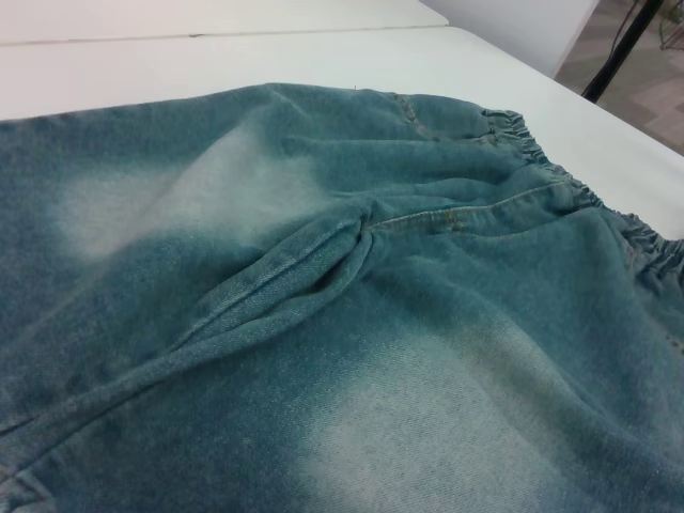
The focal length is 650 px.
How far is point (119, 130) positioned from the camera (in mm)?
369

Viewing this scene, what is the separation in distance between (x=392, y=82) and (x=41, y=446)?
486 millimetres

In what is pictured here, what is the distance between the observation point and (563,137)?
0.658 meters

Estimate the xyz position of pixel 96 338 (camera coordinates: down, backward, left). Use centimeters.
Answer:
(2.9, -24.3, 8.8)

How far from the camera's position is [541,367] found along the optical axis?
340 millimetres

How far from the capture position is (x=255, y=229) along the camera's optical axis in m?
0.334

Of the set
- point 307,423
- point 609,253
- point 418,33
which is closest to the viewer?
point 307,423

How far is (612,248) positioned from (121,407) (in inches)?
12.81

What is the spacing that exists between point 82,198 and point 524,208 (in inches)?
11.07

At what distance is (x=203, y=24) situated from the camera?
559mm

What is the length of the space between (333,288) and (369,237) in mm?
45

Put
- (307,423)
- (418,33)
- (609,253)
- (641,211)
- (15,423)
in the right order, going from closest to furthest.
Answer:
(15,423), (307,423), (609,253), (641,211), (418,33)

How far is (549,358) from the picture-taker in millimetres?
348

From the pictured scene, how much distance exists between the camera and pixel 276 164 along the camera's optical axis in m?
0.399

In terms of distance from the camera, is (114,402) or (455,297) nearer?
(114,402)

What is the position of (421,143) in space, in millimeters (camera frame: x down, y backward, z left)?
(-82, -461, -61)

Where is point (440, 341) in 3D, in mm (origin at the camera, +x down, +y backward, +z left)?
(41, -328, -53)

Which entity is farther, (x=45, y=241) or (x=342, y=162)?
(x=342, y=162)

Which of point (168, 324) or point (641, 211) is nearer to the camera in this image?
point (168, 324)

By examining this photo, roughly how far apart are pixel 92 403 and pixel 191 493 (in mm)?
45

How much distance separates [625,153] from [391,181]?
14.66 inches

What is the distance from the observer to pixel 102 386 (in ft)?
0.736

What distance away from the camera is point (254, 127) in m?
0.405
